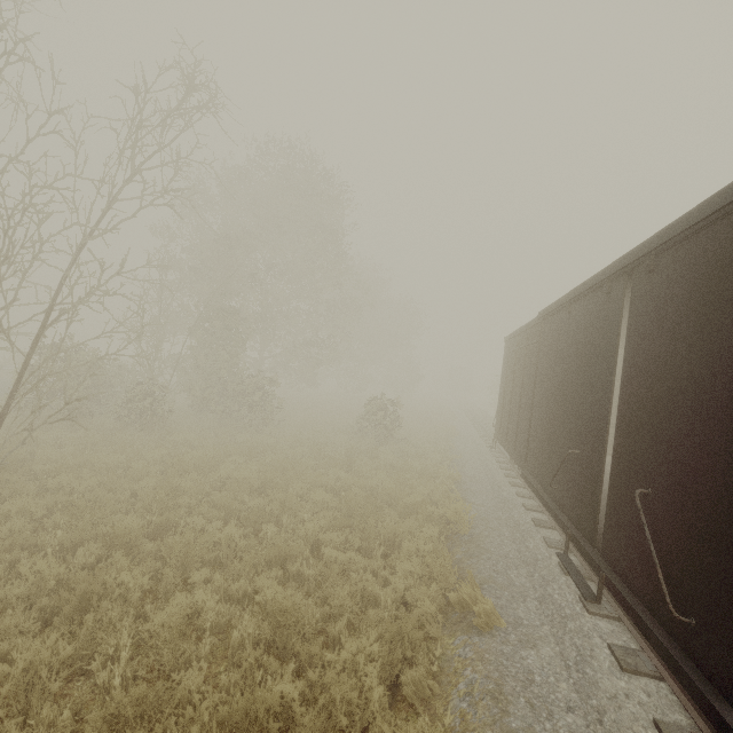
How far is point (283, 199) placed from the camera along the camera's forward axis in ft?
74.4

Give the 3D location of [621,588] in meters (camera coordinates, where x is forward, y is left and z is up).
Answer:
(3.62, -2.52, -2.19)

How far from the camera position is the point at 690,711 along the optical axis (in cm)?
367

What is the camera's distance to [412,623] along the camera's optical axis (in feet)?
16.1

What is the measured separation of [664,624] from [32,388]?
430 inches

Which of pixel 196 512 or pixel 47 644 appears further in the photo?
pixel 196 512

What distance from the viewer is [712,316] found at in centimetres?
290

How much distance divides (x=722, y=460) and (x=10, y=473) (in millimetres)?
12405

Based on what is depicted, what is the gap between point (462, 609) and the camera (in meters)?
5.48

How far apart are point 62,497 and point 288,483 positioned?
16.1 ft

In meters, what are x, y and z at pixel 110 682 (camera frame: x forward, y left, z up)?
(3.90, 2.73, -3.36)

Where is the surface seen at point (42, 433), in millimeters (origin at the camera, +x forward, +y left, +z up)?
(11305, 9980, -2067)

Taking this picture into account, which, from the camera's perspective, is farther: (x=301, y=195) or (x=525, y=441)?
(x=301, y=195)

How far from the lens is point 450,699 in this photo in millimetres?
4129

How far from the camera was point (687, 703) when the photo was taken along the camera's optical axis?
3760 millimetres

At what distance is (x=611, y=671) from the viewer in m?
4.18

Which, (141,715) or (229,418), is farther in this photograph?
(229,418)

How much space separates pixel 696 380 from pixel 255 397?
16003 millimetres

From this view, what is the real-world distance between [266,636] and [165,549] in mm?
2726

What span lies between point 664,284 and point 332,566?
5.82 metres

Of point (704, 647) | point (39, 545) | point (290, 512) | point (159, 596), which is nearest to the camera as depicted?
point (704, 647)

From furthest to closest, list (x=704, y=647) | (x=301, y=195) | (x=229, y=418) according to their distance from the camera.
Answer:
(x=301, y=195) > (x=229, y=418) > (x=704, y=647)

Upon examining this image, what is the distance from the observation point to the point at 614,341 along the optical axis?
4.56 meters
